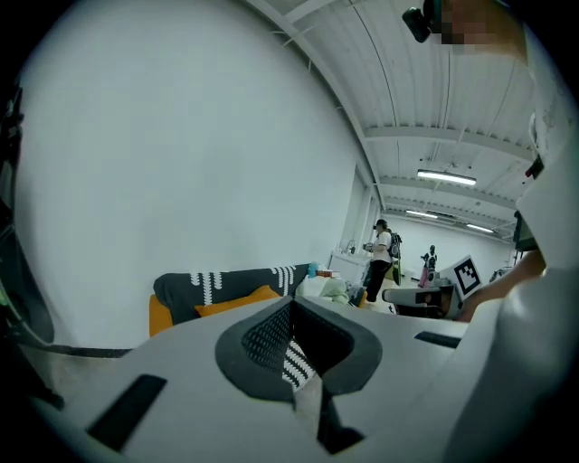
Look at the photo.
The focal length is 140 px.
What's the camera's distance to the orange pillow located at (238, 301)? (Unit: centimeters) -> Approximately 72.0 cm.
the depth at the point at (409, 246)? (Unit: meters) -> About 3.990 m from the camera.
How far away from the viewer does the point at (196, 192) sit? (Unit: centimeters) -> That's 59.4 cm.
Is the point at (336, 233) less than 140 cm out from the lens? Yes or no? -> no
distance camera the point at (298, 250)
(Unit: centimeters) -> Roughly 131.1 cm from the viewpoint.
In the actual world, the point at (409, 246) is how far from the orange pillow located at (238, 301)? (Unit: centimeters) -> Roughly 568.5 cm in a straight line.
